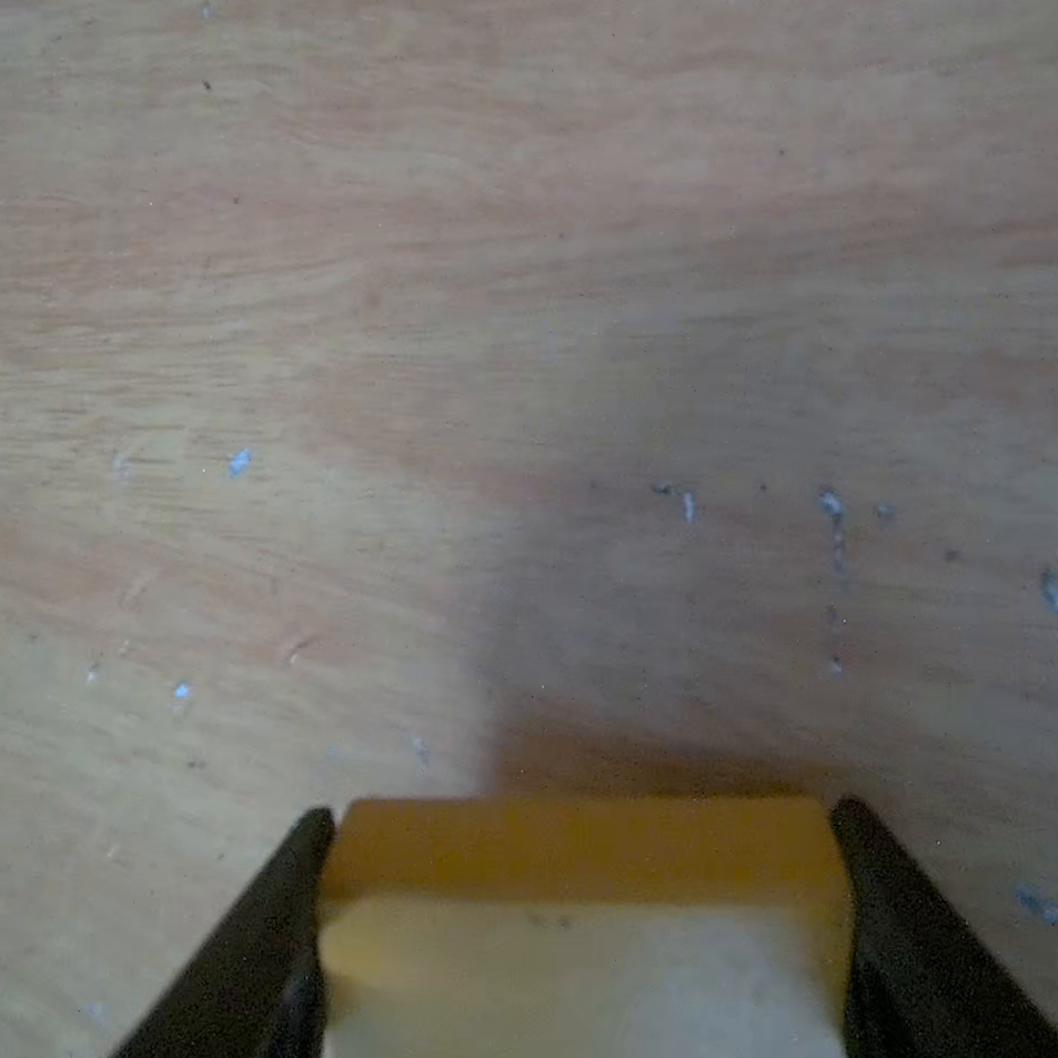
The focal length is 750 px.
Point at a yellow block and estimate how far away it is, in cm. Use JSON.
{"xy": [546, 941], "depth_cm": 7.8}
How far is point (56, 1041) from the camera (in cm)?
13.4
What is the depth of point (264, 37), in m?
0.15
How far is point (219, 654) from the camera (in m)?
0.14
